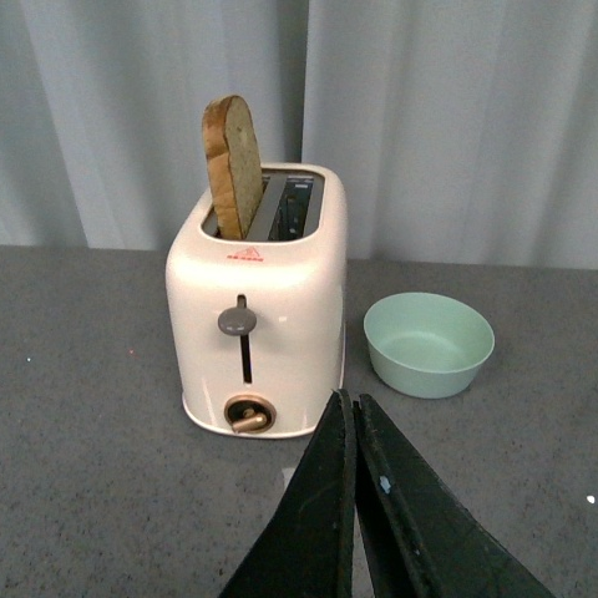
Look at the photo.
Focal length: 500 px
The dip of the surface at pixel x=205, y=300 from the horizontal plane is 80°.
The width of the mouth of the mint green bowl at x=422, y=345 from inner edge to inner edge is 0.12 m.
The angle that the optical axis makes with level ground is 32°.
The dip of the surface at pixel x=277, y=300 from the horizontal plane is 75°.
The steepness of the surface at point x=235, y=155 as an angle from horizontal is 83°.
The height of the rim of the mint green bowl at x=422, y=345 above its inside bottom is 0.04 m.
